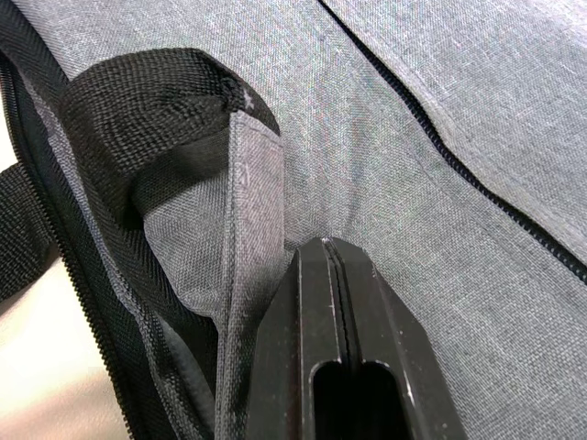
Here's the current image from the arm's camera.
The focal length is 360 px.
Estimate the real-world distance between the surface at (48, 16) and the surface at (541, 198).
Taking depth into account, the surface at (48, 16) and the surface at (541, 198) are 16.5cm apart.
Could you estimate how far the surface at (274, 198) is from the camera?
Measured from the camera, the surface at (274, 198) is 9.1cm away.
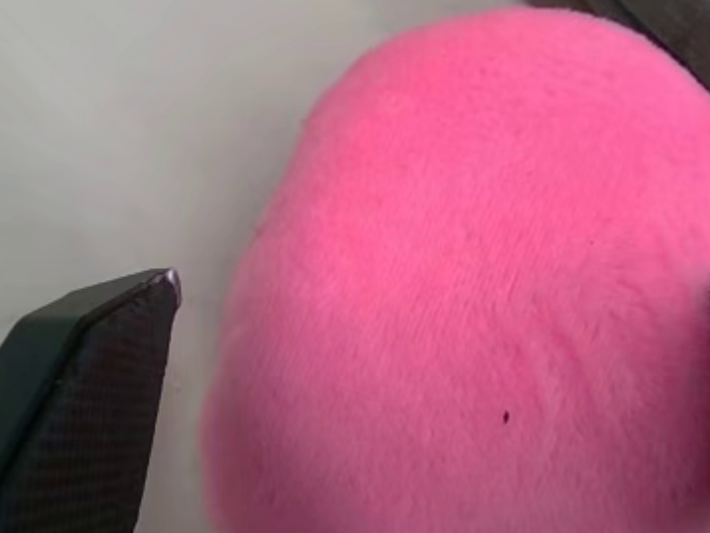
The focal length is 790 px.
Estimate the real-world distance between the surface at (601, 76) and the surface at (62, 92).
Taking depth into account, the surface at (601, 76) and the surface at (62, 92) are 11.3cm apart.
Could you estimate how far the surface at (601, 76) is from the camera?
Measured from the camera, the surface at (601, 76) is 10.8cm away.
